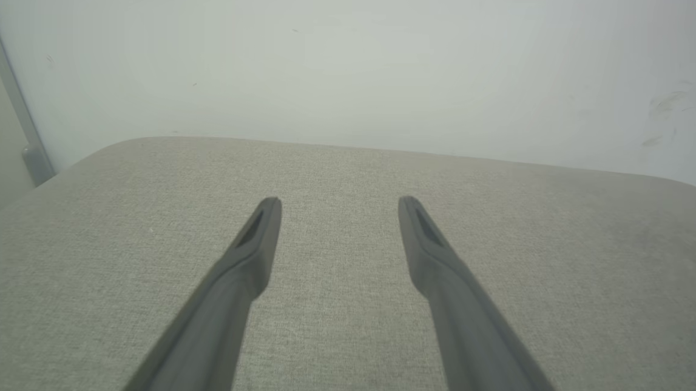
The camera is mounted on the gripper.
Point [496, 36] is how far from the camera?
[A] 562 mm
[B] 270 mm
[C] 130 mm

A

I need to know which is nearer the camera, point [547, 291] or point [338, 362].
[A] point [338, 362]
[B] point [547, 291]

A

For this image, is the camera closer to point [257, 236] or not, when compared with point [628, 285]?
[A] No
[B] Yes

B

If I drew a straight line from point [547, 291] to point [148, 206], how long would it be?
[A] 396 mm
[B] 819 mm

A

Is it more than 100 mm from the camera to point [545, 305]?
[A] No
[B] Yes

B

